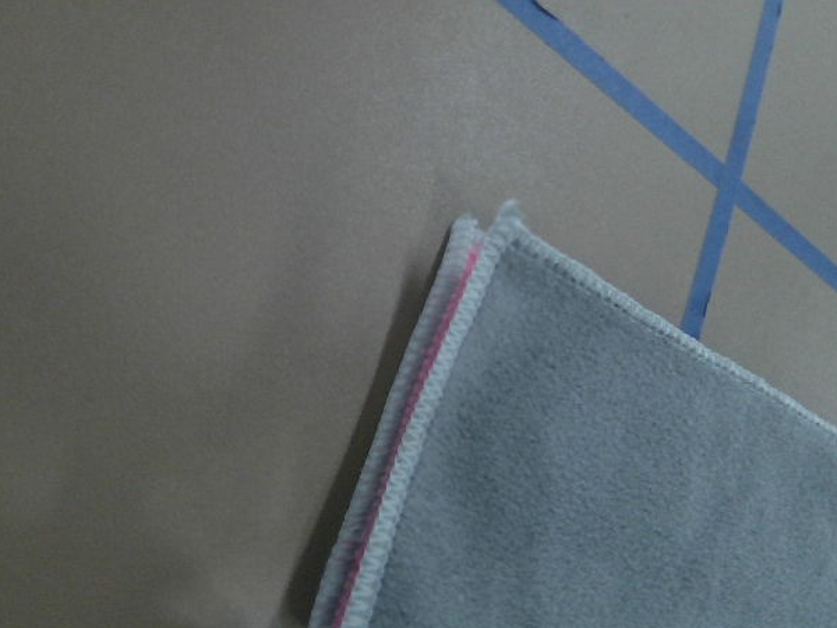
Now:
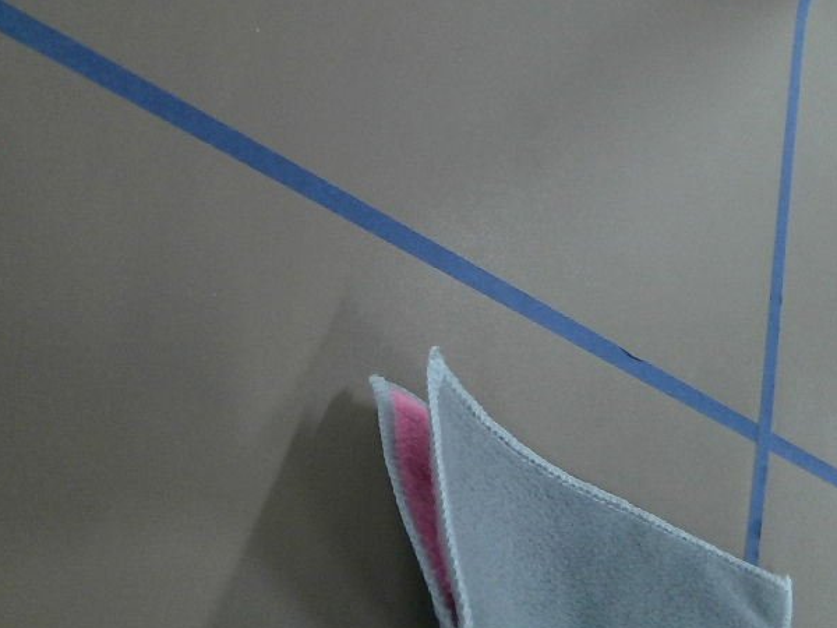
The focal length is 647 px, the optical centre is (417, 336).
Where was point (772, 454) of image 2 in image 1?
[736, 208]
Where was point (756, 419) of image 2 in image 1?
[723, 159]
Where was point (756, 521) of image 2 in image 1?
[701, 289]
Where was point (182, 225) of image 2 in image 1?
out of view
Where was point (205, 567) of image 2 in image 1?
out of view
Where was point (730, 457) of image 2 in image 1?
[674, 193]
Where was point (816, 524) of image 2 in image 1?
[786, 316]
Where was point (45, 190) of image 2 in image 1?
out of view
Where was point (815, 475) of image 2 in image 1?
[794, 253]
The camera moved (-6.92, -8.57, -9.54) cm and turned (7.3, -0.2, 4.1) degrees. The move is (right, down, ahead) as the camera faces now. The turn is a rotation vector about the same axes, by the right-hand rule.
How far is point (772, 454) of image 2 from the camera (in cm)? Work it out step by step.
Same point in image 1: (736, 208)
Lens distortion: small
With the camera's turn undone = (736, 208) rotated by (-7.3, 0.2, -4.1) degrees = (726, 270)
Parallax in y = 270 - 454 = -184 px
Pixels from centre = 270 - 336 = -66 px
Depth = (focal length · move down - pixels from centre · move ahead) / parallax = (647 · (-8.57) - (-66) · (-9.54)) / (-184) = (-5544.79 - 629.64) / (-184) = -6174.43 / (-184) = 33.6 cm
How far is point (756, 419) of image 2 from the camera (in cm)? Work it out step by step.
Same point in image 1: (723, 159)
Lens distortion: small
With the camera's turn undone = (723, 159) rotated by (-7.3, 0.2, -4.1) degrees = (707, 224)
Parallax in y = 224 - 419 = -195 px
Pixels from centre = 224 - 336 = -112 px
Depth = (focal length · move down - pixels from centre · move ahead) / parallax = (647 · (-8.57) - (-112) · (-9.54)) / (-195) = (-5544.79 - 1068.48) / (-195) = -6613.27 / (-195) = 33.9 cm
